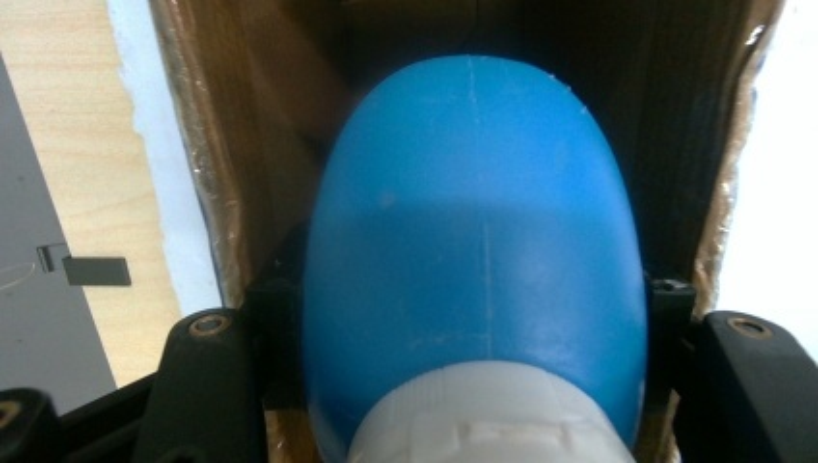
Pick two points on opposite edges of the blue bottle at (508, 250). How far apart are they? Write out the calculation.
Actual size: about 5.9 cm
Edge pixels: (307, 264), (636, 242)
Size in the image = sqrt((636 - 307)^2 + (264 - 242)^2) = 330 px
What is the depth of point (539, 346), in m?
0.06
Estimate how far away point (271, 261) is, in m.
0.08
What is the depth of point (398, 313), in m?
0.07
